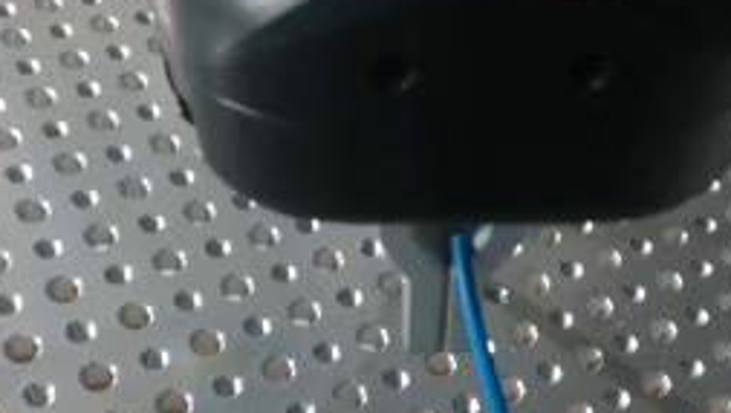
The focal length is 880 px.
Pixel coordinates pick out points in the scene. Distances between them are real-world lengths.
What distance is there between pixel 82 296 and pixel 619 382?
14.9 centimetres

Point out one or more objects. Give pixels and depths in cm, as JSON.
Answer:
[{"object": "perforated table", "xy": [47, 348], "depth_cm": 22.0}]

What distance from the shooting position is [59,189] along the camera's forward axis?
25.3 cm

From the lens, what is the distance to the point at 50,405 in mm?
210

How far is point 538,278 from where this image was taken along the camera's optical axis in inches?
10.45

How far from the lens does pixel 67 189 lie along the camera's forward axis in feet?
0.831

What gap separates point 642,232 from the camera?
0.932 ft

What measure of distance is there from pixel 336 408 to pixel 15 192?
10.9 cm

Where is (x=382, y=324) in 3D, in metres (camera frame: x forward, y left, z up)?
(0.243, -0.005, -0.033)

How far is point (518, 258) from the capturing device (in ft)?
0.881

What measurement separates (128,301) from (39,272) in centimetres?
2.5

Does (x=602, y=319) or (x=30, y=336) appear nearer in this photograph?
(x=30, y=336)

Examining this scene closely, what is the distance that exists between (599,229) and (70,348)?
0.164 m

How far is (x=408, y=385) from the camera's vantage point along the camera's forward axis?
23.2 cm

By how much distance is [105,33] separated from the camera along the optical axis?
0.299m

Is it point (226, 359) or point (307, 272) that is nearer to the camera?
point (226, 359)

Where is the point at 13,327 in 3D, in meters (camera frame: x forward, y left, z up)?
(0.222, 0.089, -0.031)

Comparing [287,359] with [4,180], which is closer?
[287,359]
